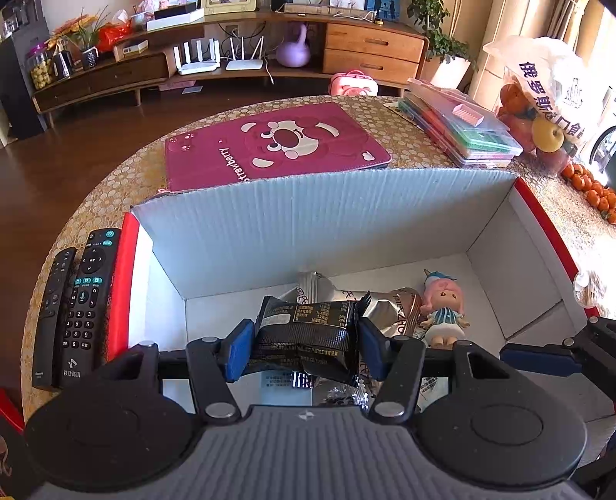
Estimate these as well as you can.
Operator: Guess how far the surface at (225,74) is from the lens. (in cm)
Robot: Looks like 128.6 cm.
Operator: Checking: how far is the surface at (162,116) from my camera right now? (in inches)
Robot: The surface at (162,116) sits about 51.6 in away.
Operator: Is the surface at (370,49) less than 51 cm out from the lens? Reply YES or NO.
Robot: NO
